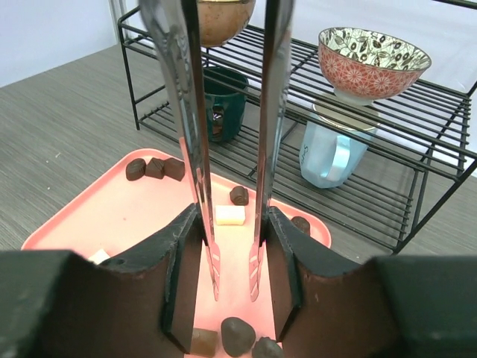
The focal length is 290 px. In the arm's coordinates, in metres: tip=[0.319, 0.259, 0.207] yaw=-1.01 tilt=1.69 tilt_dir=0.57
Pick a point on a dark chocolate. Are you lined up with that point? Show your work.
Dark chocolate: at (237, 333)
Where the gripper would land if lowered vertically: (223, 331)
Error right in the image ≈ 0.013 m
Error up in the image ≈ -0.002 m
Image right, in the arm's axes = (cos(yaw), sin(yaw)) = (cos(-1.01), sin(-1.01)) = (0.532, -0.847)
Image up, in the arm's axes = (-sin(yaw), cos(yaw)) = (0.847, 0.532)
Move = error right × image right + error up × image up = 0.013 × (0.532, -0.847) + (-0.002) × (0.847, 0.532) = (0.005, -0.012) m
Target = tip + move = (0.319, 0.259) + (0.005, -0.012) = (0.324, 0.247) m
Distance to move = √(0.005² + (-0.012)²) = 0.013 m
Lined up (within 0.02 m)? 0.013 < 0.02, so yes
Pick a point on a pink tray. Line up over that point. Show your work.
Pink tray: at (109, 216)
Where the gripper would land if lowered vertically: (223, 331)
Error right in the image ≈ -0.146 m
Error up in the image ≈ 0.133 m
Image right, in the arm's axes = (cos(yaw), sin(yaw)) = (cos(-1.01), sin(-1.01)) = (0.532, -0.847)
Image up, in the arm's axes = (-sin(yaw), cos(yaw)) = (0.847, 0.532)
Move = error right × image right + error up × image up = -0.146 × (0.532, -0.847) + 0.133 × (0.847, 0.532) = (0.035, 0.194) m
Target = tip + move = (0.319, 0.259) + (0.035, 0.194) = (0.354, 0.453) m
Distance to move = √(0.035² + 0.194²) = 0.197 m
Already lined up (within 0.02 m)? 0.197 ≥ 0.02, so no
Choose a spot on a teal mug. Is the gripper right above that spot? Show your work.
Teal mug: at (226, 102)
Where the gripper would land if lowered vertically: (223, 331)
Error right in the image ≈ -0.011 m
Error up in the image ≈ 0.267 m
Image right, in the arm's axes = (cos(yaw), sin(yaw)) = (cos(-1.01), sin(-1.01)) = (0.532, -0.847)
Image up, in the arm's axes = (-sin(yaw), cos(yaw)) = (0.847, 0.532)
Move = error right × image right + error up × image up = -0.011 × (0.532, -0.847) + 0.267 × (0.847, 0.532) = (0.220, 0.151) m
Target = tip + move = (0.319, 0.259) + (0.220, 0.151) = (0.539, 0.410) m
Distance to move = √(0.220² + 0.151²) = 0.267 m
Lined up (within 0.02 m)? 0.267 ≥ 0.02, so no
